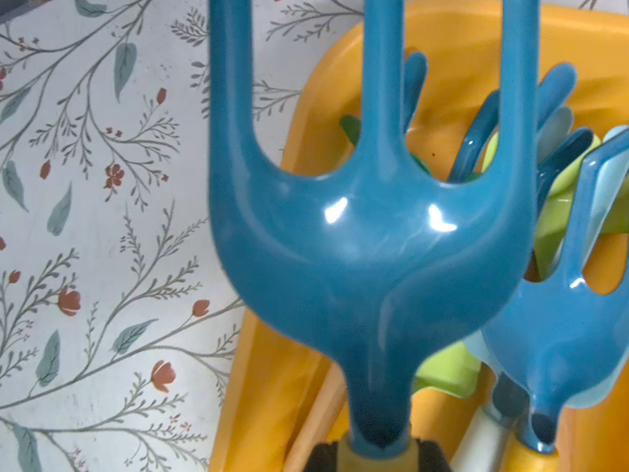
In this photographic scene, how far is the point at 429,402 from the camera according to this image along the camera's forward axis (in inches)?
6.51

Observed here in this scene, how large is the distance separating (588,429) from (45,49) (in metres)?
0.368

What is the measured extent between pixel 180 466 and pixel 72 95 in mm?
217

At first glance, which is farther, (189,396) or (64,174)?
(64,174)

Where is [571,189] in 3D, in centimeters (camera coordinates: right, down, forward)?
(9.7, -1.6, 12.3)

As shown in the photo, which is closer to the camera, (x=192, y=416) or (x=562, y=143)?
(x=562, y=143)

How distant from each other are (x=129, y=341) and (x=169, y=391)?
0.117ft

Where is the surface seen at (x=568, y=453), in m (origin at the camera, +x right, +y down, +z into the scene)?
(0.108, 0.086, 0.133)

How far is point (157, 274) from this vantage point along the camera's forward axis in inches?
8.70

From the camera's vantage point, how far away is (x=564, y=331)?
11.0cm

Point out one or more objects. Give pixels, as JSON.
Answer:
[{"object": "hand rake", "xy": [371, 270]}]

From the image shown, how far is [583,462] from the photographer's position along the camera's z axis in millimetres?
143

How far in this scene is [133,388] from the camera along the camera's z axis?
0.218 metres

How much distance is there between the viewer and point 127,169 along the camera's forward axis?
0.234 metres

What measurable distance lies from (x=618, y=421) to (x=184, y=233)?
0.767 feet

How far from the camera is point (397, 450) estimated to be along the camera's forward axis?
7.7cm

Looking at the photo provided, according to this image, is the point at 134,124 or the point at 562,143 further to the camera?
the point at 134,124

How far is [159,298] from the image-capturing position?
21.9 centimetres
